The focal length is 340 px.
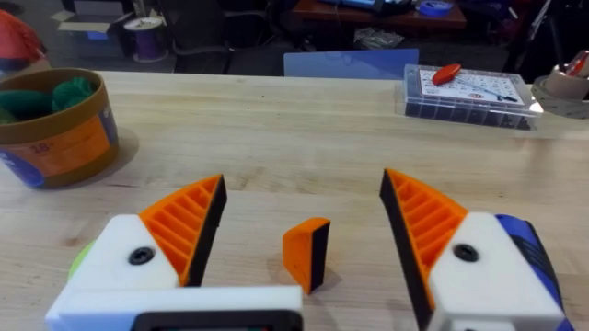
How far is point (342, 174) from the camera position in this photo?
430 millimetres

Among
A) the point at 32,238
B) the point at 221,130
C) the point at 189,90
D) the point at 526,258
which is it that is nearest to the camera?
the point at 526,258

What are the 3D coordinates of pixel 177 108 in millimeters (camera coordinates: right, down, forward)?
(-198, -85, 550)

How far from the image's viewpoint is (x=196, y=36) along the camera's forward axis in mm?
1538

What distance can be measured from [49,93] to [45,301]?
0.275 m

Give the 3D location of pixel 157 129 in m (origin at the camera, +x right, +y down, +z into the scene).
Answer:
(-0.210, -0.047, 0.504)

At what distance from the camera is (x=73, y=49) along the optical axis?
10.660 ft

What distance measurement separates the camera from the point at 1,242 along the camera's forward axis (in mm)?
342

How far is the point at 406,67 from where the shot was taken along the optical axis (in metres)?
0.604

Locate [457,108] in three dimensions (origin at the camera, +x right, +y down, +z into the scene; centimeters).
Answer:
(24.5, -8.0, 51.7)

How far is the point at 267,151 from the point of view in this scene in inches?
18.28

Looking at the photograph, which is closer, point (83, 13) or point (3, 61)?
point (3, 61)

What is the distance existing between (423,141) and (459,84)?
143 millimetres

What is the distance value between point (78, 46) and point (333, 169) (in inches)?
142.44

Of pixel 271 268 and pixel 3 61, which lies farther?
pixel 3 61

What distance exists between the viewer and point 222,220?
368mm

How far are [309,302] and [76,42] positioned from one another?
12.323 feet

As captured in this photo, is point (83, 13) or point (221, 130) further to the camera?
point (83, 13)

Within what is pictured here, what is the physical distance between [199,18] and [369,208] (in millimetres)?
1455

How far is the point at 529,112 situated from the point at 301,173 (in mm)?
353

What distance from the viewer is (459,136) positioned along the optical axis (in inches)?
19.59

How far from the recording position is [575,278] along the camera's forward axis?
1.047 feet

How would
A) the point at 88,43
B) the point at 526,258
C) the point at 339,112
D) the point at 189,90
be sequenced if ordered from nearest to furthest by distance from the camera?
the point at 526,258 → the point at 339,112 → the point at 189,90 → the point at 88,43
